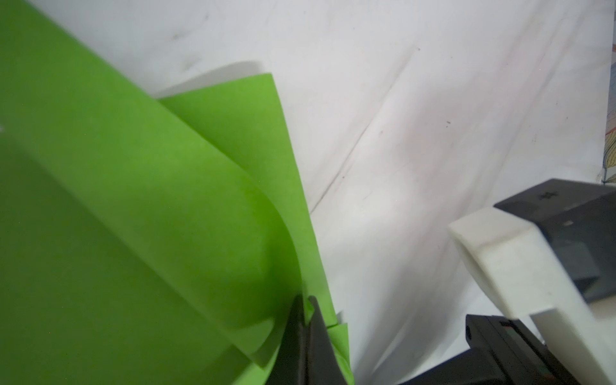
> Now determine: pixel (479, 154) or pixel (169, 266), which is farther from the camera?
pixel (479, 154)
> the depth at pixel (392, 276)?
approx. 12.5 cm
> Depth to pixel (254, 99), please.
approx. 7.5 cm
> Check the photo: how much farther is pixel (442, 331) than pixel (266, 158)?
approx. 7.9 cm
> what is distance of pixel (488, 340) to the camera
approx. 11.6 cm
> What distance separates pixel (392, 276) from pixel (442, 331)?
approx. 8.1 cm
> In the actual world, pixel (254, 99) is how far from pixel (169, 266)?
approx. 5.9 cm
